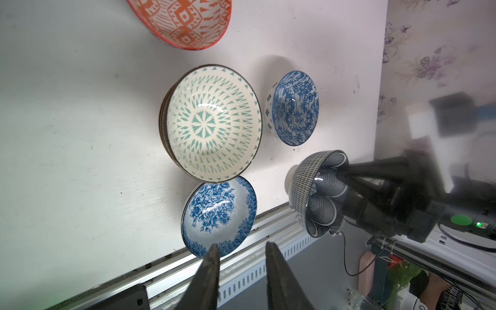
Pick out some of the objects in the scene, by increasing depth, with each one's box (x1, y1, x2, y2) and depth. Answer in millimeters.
- orange patterned bowl: [127, 0, 231, 50], 229 mm
- green patterned bowl: [159, 65, 262, 183], 234 mm
- blue floral bowl: [181, 176, 257, 258], 298 mm
- blue white bowl: [264, 71, 319, 146], 350 mm

